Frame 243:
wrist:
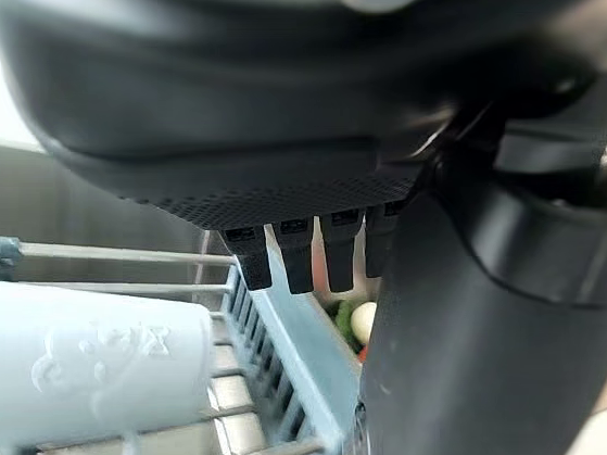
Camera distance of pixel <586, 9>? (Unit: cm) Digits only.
4.2
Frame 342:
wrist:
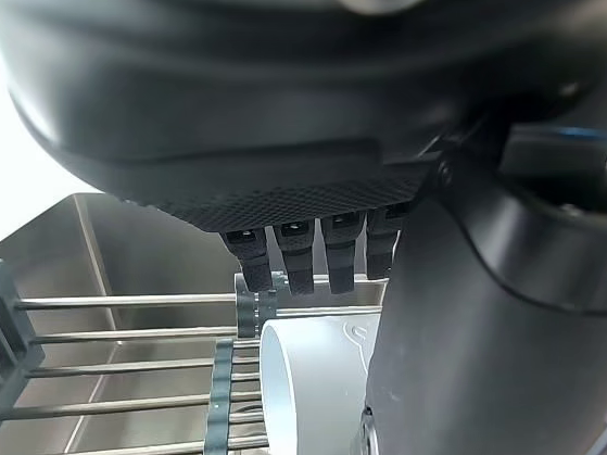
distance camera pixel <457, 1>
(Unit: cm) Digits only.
4.4
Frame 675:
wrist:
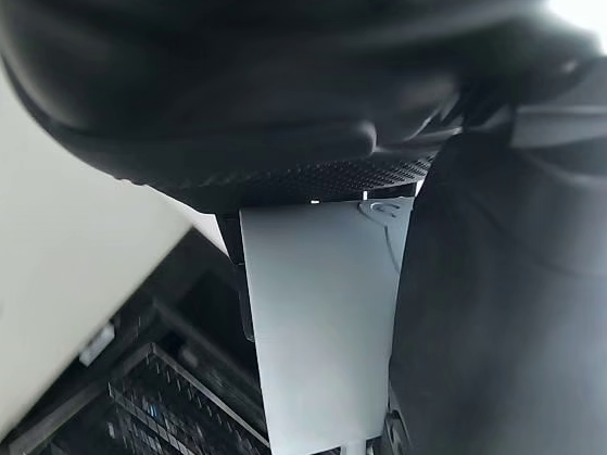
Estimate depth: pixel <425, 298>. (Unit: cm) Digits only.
6.8
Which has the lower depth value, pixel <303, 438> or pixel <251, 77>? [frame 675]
pixel <251, 77>
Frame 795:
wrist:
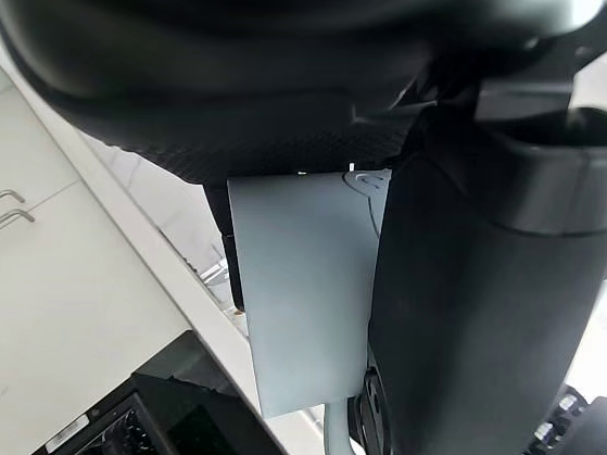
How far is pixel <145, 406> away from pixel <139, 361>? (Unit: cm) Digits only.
6.2
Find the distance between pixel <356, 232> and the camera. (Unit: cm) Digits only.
8.1
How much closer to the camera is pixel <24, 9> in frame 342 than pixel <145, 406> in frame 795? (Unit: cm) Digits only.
37.3
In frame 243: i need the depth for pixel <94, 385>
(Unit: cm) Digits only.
12.6
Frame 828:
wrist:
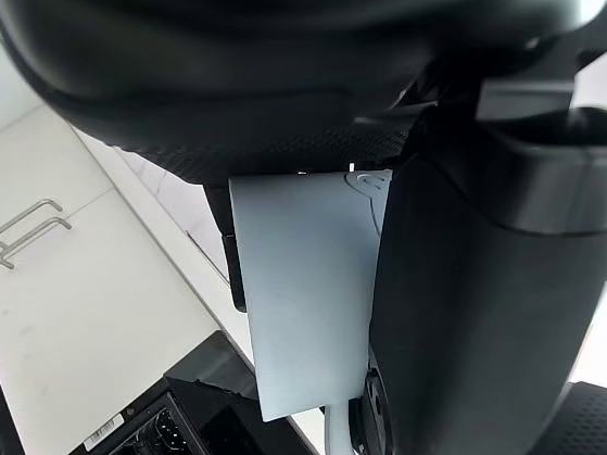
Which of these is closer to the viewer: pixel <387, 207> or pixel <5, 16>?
pixel <5, 16>
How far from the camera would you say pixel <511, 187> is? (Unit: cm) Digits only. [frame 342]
4.3
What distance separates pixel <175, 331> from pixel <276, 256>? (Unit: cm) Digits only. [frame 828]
46.1
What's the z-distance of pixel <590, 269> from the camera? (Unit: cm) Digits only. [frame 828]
4.5
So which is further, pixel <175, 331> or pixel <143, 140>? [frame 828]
pixel <175, 331>
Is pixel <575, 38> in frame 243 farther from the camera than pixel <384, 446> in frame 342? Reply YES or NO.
NO
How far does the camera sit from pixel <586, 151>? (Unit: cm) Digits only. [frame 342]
4.6
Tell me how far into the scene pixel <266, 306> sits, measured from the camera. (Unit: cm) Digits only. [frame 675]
8.2
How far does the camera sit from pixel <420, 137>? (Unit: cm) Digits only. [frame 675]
6.3
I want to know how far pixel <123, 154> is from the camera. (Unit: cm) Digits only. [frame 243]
5.7
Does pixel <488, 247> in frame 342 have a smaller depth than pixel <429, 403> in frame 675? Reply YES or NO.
YES
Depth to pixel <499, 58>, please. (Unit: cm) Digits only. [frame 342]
4.9
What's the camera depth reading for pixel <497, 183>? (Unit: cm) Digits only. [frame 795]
4.4
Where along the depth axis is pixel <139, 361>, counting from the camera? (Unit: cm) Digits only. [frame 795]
44.9
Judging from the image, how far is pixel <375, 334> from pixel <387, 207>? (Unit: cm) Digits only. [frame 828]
2.9
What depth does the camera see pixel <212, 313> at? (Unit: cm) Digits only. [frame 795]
45.9
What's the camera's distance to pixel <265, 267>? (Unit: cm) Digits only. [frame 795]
7.9
